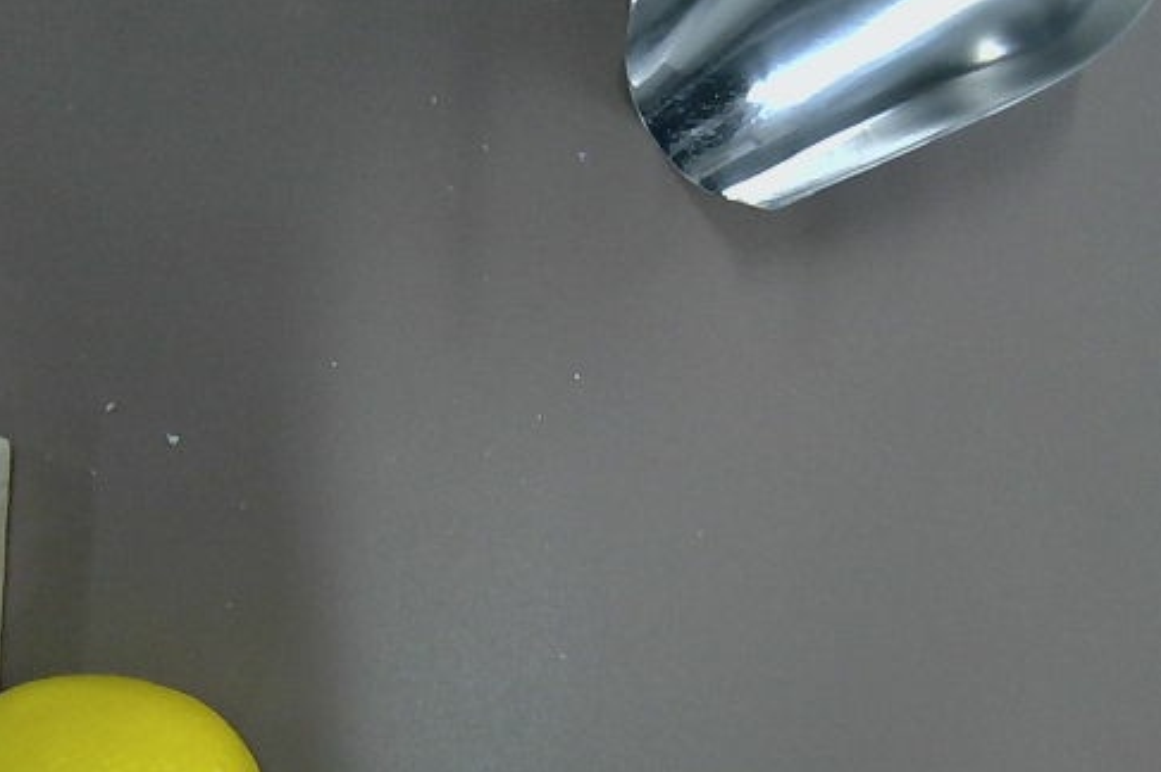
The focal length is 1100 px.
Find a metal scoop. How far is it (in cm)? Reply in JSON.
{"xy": [892, 22], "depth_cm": 29.6}
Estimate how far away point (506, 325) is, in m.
0.325
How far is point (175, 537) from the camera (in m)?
0.328
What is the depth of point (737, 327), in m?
0.330
